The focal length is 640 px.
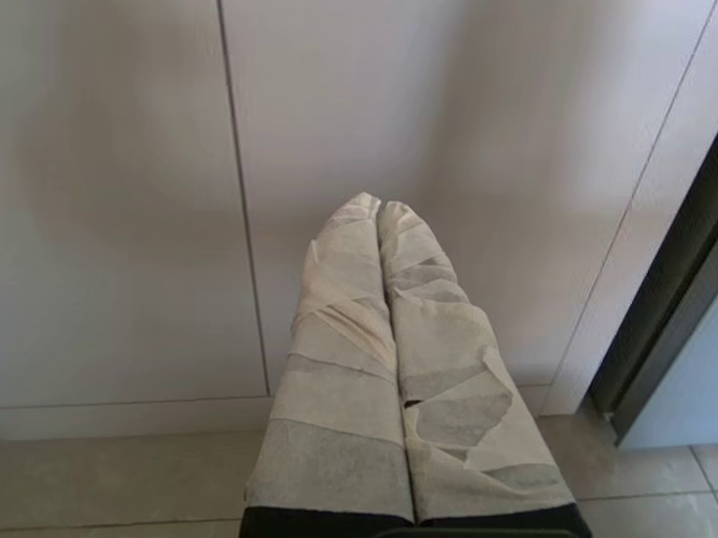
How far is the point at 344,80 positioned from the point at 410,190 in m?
0.16

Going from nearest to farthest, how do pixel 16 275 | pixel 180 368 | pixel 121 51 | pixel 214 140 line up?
1. pixel 121 51
2. pixel 214 140
3. pixel 16 275
4. pixel 180 368

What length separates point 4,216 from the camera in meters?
0.68

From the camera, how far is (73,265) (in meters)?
0.75

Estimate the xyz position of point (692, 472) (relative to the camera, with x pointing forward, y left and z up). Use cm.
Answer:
(109.8, -54.2, -33.2)

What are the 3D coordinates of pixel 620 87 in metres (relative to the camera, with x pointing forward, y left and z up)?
(0.670, -0.264, 0.186)

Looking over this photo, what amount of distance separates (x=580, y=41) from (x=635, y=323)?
0.52 meters

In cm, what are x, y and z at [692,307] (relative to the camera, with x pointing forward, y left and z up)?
(86.4, -42.8, -4.9)

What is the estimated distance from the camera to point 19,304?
0.78 metres

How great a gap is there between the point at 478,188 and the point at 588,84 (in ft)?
0.52

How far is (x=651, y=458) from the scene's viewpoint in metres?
1.11

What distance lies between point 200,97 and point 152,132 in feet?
0.21

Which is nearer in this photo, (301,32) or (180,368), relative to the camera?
(301,32)

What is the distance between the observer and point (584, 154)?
72.8cm

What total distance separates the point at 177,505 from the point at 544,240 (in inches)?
26.33

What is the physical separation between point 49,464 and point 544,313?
0.80 meters

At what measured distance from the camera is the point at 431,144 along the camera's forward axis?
690 millimetres

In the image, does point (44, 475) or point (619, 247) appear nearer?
point (619, 247)

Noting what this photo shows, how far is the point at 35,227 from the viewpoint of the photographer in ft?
2.29

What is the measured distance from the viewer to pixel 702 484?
1086 millimetres

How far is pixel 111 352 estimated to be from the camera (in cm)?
87.7

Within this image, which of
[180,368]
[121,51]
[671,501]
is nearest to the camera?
[121,51]

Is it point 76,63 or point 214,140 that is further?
point 214,140
